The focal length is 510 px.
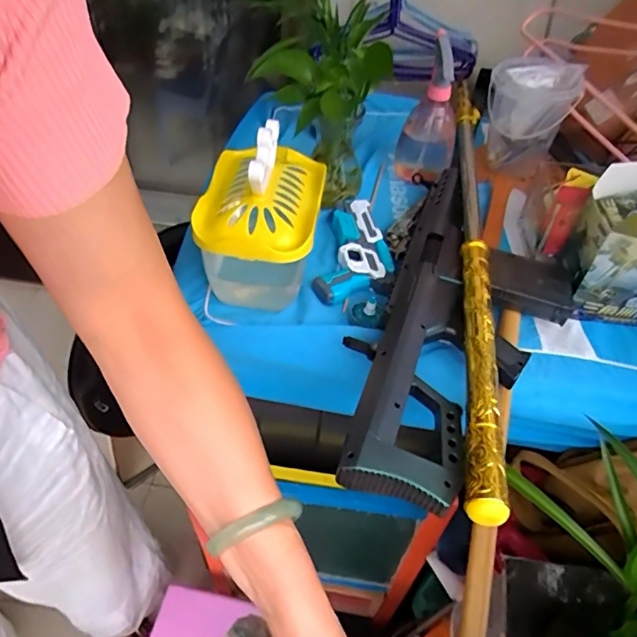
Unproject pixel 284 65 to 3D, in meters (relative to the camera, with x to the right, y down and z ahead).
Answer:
(-0.038, -0.285, 0.572)

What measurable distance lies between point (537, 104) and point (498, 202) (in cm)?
13.7

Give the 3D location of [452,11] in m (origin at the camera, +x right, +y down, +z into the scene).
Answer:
(0.252, -0.576, 0.954)

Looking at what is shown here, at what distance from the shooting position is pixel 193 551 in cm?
118.4

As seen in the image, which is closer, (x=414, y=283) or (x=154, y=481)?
(x=414, y=283)

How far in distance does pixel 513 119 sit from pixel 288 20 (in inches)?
25.01

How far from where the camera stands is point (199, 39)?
2.23 m

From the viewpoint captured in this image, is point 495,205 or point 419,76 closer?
point 495,205

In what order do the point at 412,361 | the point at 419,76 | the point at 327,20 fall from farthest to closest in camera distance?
the point at 419,76, the point at 327,20, the point at 412,361

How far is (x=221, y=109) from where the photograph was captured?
6.258ft

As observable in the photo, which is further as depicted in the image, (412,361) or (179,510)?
(179,510)

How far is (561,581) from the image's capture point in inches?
17.28

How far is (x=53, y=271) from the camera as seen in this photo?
0.29 meters

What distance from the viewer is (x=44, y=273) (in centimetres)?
30.0

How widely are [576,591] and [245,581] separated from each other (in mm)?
292

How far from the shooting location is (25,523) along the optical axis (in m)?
0.51

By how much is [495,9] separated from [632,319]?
0.65 metres

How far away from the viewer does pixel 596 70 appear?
30.16 inches

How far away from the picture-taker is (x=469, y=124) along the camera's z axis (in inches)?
31.30

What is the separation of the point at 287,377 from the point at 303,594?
28.5 cm

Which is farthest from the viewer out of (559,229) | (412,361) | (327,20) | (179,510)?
(179,510)

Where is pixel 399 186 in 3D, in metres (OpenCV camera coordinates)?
(0.122, -0.199, 0.766)

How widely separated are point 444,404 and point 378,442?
0.262 ft
